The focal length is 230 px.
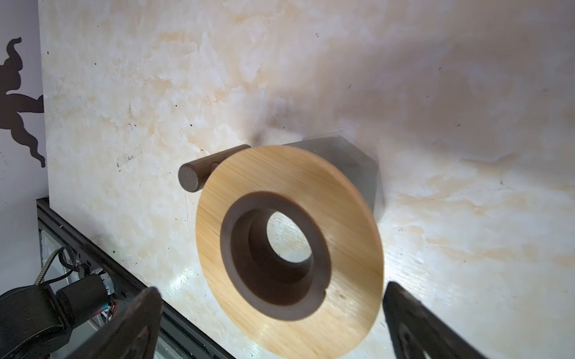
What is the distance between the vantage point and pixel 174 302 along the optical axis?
1.079 ft

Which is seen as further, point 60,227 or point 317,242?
point 60,227

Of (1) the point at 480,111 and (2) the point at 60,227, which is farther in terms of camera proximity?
(2) the point at 60,227

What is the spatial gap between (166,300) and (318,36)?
0.381 m

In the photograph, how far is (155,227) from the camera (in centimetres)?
31.9

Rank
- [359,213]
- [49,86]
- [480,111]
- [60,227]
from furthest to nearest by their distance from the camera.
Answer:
[60,227] > [49,86] > [480,111] > [359,213]

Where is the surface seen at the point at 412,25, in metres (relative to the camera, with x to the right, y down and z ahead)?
(0.087, -0.102, 0.161)

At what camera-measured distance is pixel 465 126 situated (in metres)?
0.160

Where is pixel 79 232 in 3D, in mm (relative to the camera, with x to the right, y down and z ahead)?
(-418, 101, 429)

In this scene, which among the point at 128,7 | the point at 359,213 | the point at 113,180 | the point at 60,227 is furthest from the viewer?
the point at 60,227

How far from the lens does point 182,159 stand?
0.902ft

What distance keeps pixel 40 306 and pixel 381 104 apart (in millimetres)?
467

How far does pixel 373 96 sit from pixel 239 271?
0.152 m

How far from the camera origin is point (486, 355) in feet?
0.588

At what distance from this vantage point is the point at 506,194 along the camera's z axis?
6.23 inches

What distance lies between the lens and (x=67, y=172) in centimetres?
41.0

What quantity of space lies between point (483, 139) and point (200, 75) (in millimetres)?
257

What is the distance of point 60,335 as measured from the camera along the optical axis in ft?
0.959

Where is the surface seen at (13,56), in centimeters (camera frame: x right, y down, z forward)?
(-54.6, -22.9, 39.7)

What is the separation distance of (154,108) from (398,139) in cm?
28.7

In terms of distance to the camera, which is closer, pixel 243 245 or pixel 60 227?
pixel 243 245

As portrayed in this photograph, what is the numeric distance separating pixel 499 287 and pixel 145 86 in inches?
15.65

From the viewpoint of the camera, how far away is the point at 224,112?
237mm
